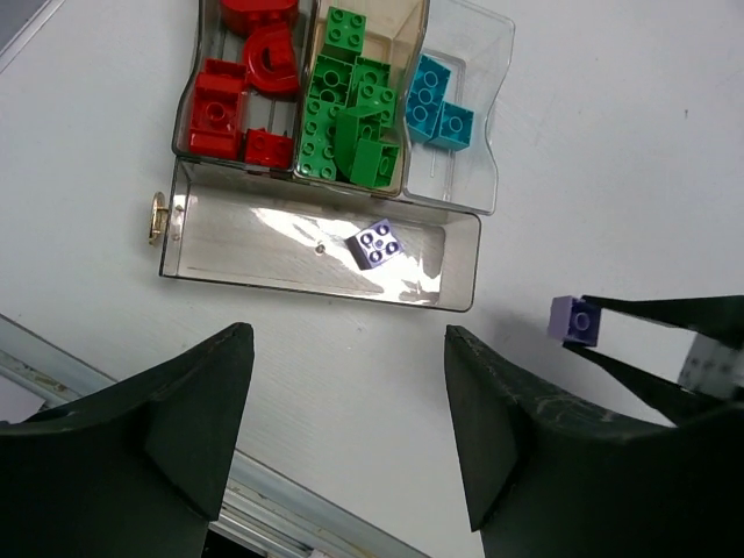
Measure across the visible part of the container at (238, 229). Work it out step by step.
Real size ≈ 25.7 cm
Edge pixels: (154, 215), (477, 254)
Apparent size = √((477 − 154)² + (254 − 215)²) = 325 px
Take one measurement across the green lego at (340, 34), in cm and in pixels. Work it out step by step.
Real size ≈ 3.1 cm
Edge pixels: (325, 32), (363, 38)
Apparent size = √((363 − 325)² + (38 − 32)²) = 38 px
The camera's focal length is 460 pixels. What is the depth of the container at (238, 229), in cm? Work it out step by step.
Distance from the camera = focal length × real size / apparent size = 460 × 25.7 / 325 = 36.4 cm
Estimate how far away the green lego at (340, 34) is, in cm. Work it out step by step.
Distance from the camera = focal length × real size / apparent size = 460 × 3.1 / 38 = 37.5 cm
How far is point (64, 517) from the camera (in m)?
0.061
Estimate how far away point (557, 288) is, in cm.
44.4
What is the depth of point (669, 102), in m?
0.484
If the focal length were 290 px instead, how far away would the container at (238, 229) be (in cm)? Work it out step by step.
Distance from the camera = focal length × real size / apparent size = 290 × 25.7 / 325 = 22.9 cm
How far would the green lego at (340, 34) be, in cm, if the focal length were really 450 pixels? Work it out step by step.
Distance from the camera = focal length × real size / apparent size = 450 × 3.1 / 38 = 36.7 cm
